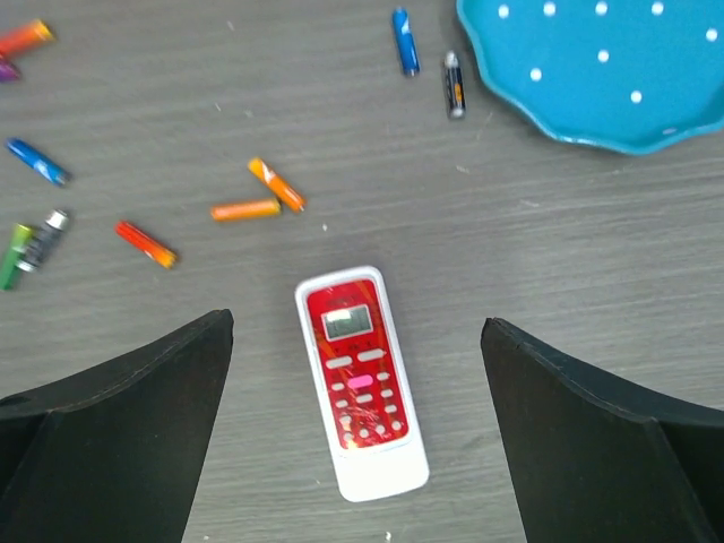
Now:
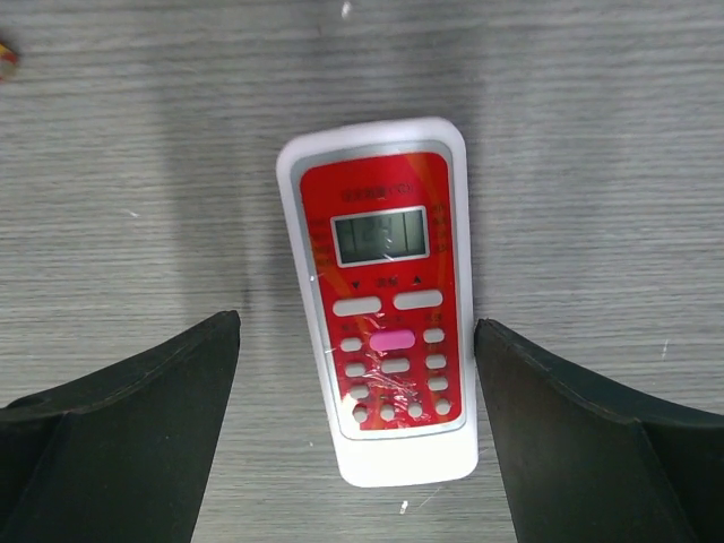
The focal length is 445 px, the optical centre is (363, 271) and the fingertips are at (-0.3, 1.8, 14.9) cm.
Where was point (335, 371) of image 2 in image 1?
[330, 406]
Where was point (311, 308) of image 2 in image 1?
[314, 366]
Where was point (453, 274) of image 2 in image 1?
[386, 339]
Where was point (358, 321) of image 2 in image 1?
[340, 372]
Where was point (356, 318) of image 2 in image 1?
[339, 369]
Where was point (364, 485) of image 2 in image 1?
[356, 500]
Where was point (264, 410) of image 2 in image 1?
[286, 454]
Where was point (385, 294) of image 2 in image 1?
[353, 353]
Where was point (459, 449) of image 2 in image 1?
[413, 458]
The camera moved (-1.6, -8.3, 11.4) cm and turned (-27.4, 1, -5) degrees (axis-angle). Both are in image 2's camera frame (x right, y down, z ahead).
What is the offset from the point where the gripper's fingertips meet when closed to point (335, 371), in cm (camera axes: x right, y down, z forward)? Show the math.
Match in image 1: (330, 406)
Lens distortion: small
Corrected for the turn = (330, 406) rotated by (27.4, -1, 5) degrees = (321, 185)
Parallax in y = 185 - 371 = -186 px
Pixels from centre = 185 - 271 = -86 px
Depth = (focal length · move down - pixels from centre · move ahead) / parallax = (445 · (-8.3) - (-86) · 11.4) / (-186) = (-3693.5 - (-980.4)) / (-186) = -2713.1 / (-186) = 14.6 cm
Right of the camera = (x - centre x) · depth / focal length = (335 - 363) · 14.6 / 445 = -0.9 cm
Down from the camera = (y - centre y) · depth / focal length = (371 - 271) · 14.6 / 445 = 3.3 cm
From the fingertips = (right, down, depth) - fingertips = (-0.9, 3.3, 14.6) - (-0.3, 1.8, 14.9) = (-0.6, 1.5, -0.3) cm
Is that point where the fingertips would close? yes
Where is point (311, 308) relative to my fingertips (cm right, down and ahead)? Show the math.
Match in image 1: (314, 366)
Lens distortion: small
Corrected for the turn = (314, 366) rotated by (27.4, -1, 5) degrees = (306, 144)
Parallax in y = 144 - 308 = -164 px
Pixels from centre = 144 - 271 = -127 px
Depth = (focal length · move down - pixels from centre · move ahead) / parallax = (445 · (-8.3) - (-127) · 11.4) / (-164) = (-3693.5 - (-1447.8)) / (-164) = -2245.7 / (-164) = 13.7 cm
Right of the camera = (x - centre x) · depth / focal length = (311 - 363) · 13.7 / 445 = -1.6 cm
Down from the camera = (y - centre y) · depth / focal length = (308 - 271) · 13.7 / 445 = 1.1 cm
From the fingertips = (right, down, depth) - fingertips = (-1.6, 1.1, 13.7) - (-0.3, 1.8, 14.9) = (-1.3, -0.7, -1.2) cm
Is that point where the fingertips would close? maybe
